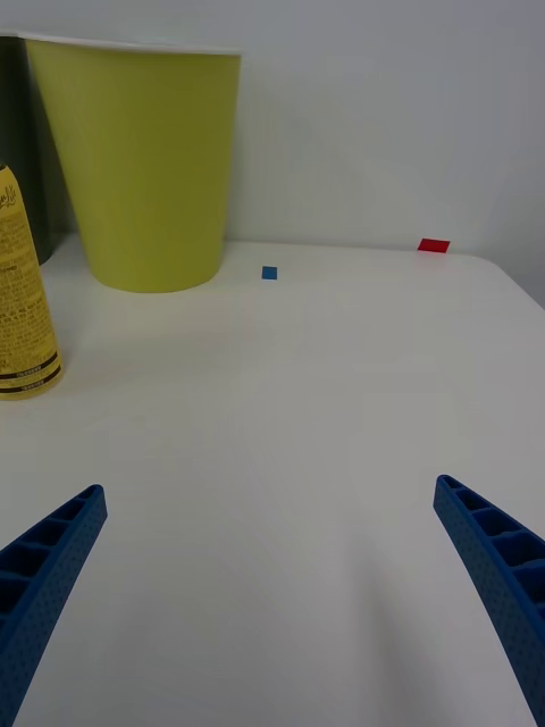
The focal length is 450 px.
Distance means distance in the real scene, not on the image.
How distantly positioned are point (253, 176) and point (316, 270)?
0.15m

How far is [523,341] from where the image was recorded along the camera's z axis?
0.47 meters

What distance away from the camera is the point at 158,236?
1.495 feet

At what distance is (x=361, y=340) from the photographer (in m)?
0.45

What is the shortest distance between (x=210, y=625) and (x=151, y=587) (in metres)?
0.04

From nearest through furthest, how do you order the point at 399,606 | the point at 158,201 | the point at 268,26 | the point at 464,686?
the point at 464,686
the point at 399,606
the point at 158,201
the point at 268,26

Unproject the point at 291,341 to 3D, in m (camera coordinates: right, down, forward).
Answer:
(0.023, -0.025, 0.438)

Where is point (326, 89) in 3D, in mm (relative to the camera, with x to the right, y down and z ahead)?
(70, -334, 532)

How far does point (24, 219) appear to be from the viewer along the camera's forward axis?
0.29m

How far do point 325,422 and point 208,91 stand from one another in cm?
30.5

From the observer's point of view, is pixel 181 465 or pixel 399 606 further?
pixel 181 465

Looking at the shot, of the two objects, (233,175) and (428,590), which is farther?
(233,175)

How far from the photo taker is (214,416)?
343 millimetres

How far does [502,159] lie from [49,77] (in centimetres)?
53.9

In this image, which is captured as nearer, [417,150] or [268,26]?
[268,26]

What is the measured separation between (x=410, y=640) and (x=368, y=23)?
59.1 cm

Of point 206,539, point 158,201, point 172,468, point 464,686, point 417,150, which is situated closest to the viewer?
point 464,686

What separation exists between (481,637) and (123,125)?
0.45m

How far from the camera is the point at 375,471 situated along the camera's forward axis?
309 mm

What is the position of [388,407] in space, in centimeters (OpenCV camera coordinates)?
(9.9, 3.3, 36.7)

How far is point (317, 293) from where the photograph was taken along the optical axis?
0.52m

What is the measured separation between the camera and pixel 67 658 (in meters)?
0.20

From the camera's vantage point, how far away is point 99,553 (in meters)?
0.24
